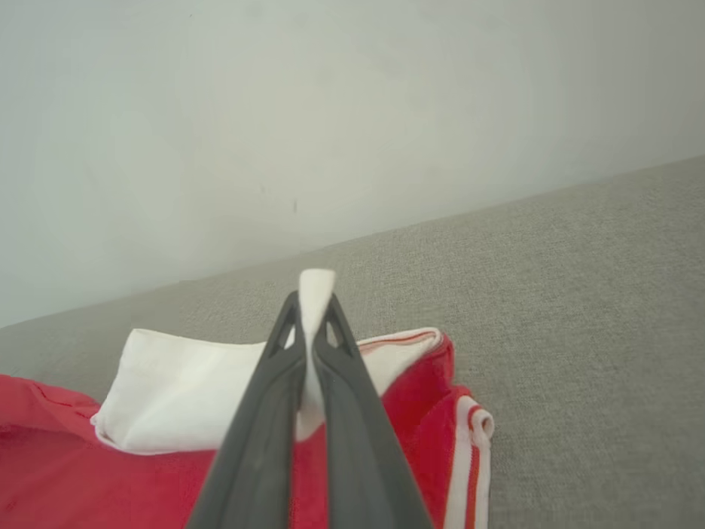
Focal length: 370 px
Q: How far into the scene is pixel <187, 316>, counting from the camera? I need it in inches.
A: 12.7 in from the camera.
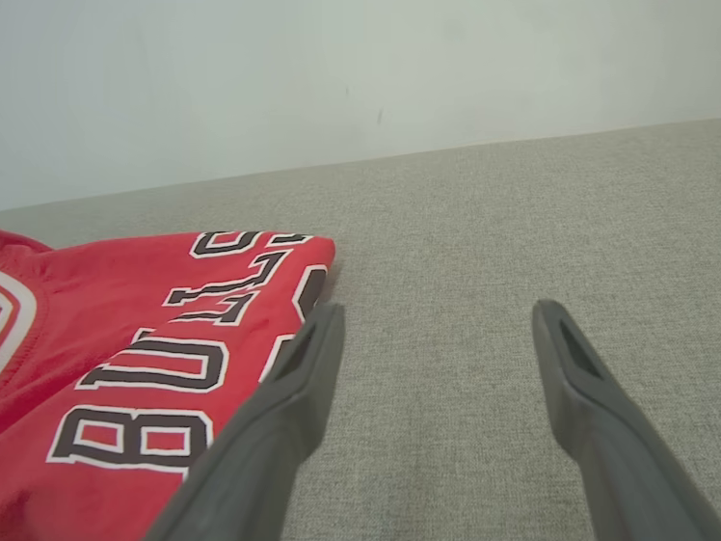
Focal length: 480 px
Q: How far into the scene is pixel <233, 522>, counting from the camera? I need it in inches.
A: 2.5 in from the camera.
